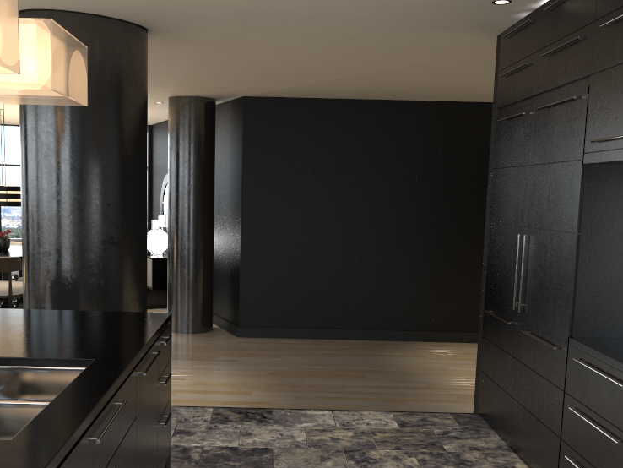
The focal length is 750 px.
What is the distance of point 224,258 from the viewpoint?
901cm

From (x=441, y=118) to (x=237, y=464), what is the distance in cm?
559

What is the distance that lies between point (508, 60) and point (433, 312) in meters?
4.40

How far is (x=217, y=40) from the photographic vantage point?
17.6ft

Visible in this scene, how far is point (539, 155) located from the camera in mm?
4143

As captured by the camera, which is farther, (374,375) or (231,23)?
(374,375)

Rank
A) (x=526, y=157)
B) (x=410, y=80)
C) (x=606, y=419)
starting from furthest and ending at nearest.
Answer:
(x=410, y=80) → (x=526, y=157) → (x=606, y=419)

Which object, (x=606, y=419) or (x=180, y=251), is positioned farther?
(x=180, y=251)

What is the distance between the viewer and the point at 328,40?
17.5ft

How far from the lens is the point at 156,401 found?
10.6 feet

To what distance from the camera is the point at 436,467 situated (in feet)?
13.2

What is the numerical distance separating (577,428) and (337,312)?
17.3ft

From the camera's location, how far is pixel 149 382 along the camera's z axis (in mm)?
3032

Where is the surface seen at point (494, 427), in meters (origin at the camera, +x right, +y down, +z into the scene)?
(1.16, 1.23, 4.73)

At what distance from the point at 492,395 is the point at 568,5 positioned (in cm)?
233

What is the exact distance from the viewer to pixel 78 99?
3139 mm

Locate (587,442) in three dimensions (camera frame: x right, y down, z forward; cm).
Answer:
(123, 93, 334)

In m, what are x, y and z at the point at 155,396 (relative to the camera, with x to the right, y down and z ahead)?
(-0.68, 0.71, 3.20)

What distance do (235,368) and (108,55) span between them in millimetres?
3390

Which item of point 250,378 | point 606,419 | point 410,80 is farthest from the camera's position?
point 410,80

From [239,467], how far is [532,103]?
8.50 feet

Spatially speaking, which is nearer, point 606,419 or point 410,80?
point 606,419

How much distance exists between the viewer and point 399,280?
8643 mm
